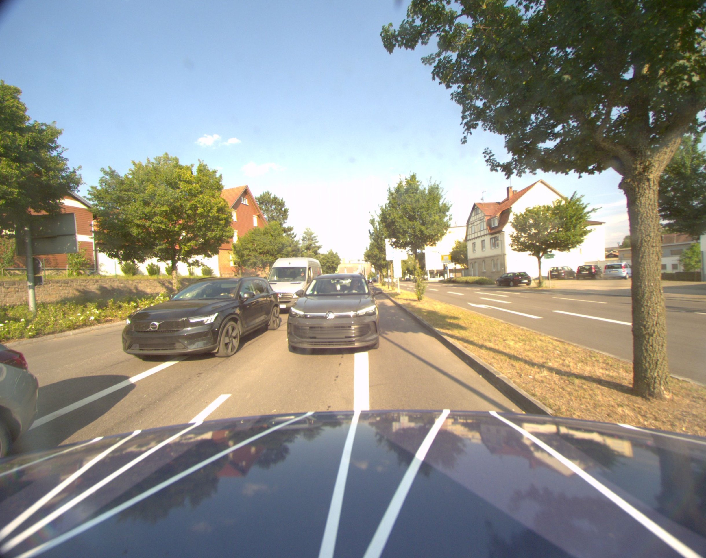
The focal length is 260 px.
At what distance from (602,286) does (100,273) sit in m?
39.7

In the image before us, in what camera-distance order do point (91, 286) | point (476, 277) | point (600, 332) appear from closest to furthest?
point (600, 332)
point (91, 286)
point (476, 277)

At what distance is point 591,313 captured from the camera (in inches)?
380

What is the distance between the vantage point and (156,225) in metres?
13.2

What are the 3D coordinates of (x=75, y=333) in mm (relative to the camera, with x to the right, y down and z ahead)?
(-8843, 1746, 8585)

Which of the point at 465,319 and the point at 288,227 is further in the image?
the point at 288,227

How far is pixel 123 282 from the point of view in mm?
19889

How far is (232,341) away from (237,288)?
57.1 inches

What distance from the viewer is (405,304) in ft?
43.8

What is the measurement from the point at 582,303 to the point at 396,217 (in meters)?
9.74

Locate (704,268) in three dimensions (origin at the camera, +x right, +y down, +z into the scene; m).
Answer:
(29.28, -0.89, 21.28)

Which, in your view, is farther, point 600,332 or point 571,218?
point 571,218

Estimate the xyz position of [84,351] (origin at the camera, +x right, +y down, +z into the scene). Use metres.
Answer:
(-6.66, 1.79, 6.69)

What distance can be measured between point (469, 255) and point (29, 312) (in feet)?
149

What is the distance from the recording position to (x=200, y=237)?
1646 centimetres

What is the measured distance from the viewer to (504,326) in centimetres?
787

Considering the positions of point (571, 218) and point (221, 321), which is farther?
point (571, 218)

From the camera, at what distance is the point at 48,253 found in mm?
9540

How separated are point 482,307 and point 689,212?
33.0 feet

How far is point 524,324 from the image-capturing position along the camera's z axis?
794cm

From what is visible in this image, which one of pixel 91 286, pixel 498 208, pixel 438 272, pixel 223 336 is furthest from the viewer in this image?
pixel 438 272

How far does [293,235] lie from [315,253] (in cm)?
743

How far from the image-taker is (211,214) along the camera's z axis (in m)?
14.7
